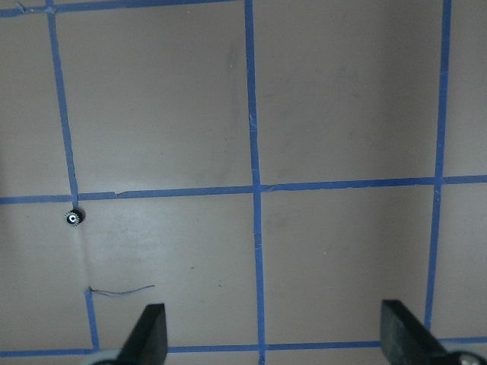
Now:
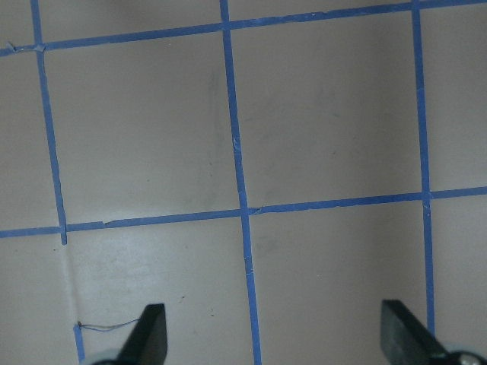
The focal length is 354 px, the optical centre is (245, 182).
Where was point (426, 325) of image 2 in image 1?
[425, 304]
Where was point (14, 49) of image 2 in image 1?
[24, 9]
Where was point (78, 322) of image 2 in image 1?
[89, 288]
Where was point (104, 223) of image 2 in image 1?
[116, 193]
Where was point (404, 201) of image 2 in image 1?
[416, 186]
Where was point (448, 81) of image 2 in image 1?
[473, 66]
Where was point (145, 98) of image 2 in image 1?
[161, 68]
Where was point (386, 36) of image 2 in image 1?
[414, 15]
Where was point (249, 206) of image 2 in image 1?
[261, 183]
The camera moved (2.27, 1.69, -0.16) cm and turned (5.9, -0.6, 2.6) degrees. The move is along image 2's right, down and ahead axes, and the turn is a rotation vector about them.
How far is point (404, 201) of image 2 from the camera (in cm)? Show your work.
Match in image 1: (416, 186)
Lens distortion: small
With the camera's turn undone = (416, 186) rotated by (-5.9, 0.6, -2.6) degrees = (422, 215)
Disparity in x = 422 - 404 = 18 px
Pixels from centre = 422 - 245 = 177 px
Depth = (focal length × move right - pixels from centre × move ahead) / disparity = (354 × 2.27 - 177 × (-0.16)) / 18 = (803.58 - (-28.32)) / 18 = 831.9 / 18 = 46.2 cm
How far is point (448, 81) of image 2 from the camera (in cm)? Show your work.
Match in image 1: (473, 66)
Lens distortion: small
With the camera's turn undone = (473, 66) rotated by (-5.9, 0.6, -2.6) degrees = (467, 95)
Disparity in x = 467 - 448 = 19 px
Pixels from centre = 467 - 245 = 222 px
Depth = (focal length × move right - pixels from centre × move ahead) / disparity = (354 × 2.27 - 222 × (-0.16)) / 19 = (803.58 - (-35.52)) / 19 = 839.1 / 19 = 44.2 cm
